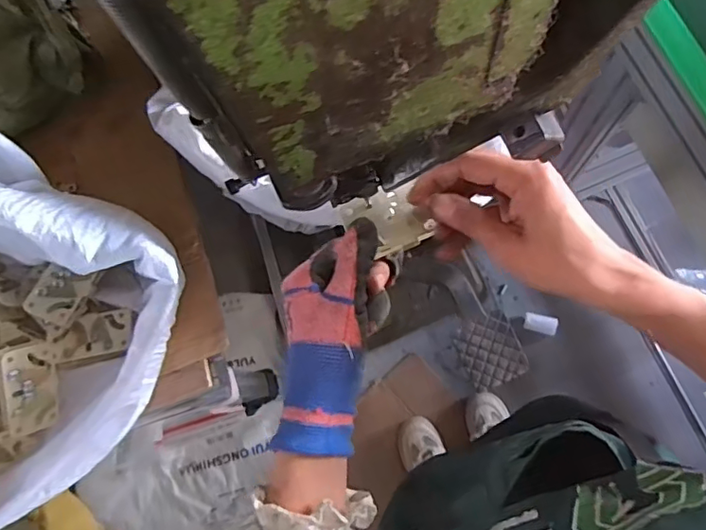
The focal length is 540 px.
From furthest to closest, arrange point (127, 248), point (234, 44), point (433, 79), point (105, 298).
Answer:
1. point (105, 298)
2. point (127, 248)
3. point (433, 79)
4. point (234, 44)

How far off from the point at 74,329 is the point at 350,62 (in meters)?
0.51

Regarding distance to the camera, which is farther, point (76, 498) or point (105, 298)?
point (76, 498)

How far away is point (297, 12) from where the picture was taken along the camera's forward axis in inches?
4.55

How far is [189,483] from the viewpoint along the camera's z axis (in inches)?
54.08

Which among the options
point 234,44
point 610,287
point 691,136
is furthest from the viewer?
point 691,136

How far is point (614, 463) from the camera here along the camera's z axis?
0.43 m

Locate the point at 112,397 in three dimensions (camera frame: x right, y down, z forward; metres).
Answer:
(-0.194, 0.106, 0.468)

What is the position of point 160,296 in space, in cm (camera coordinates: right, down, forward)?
(-15.9, 2.5, 47.0)

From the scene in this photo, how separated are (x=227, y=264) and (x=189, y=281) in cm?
94.1

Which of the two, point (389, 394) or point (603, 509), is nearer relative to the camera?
point (603, 509)

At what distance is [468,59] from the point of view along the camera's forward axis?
163 mm

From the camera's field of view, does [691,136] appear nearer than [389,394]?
Yes

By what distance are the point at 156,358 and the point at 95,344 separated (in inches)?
2.58

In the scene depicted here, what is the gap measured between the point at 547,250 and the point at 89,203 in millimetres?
416

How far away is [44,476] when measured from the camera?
496 mm

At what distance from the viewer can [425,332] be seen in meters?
1.39

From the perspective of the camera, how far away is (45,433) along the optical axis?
551 millimetres

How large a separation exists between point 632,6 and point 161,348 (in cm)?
48.0

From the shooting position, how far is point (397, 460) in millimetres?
1314

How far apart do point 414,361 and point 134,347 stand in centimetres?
97.8

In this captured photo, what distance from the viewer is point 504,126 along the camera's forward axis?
24.0cm

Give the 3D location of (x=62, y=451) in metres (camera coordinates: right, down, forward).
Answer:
(-0.240, 0.154, 0.487)
